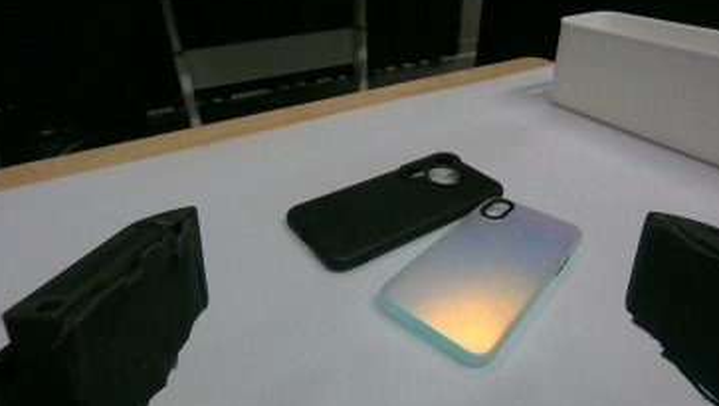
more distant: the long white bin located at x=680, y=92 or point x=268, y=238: the long white bin located at x=680, y=92
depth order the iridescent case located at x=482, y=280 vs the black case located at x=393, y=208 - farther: the black case
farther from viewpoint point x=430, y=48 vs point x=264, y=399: point x=430, y=48
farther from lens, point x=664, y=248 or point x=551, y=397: point x=551, y=397
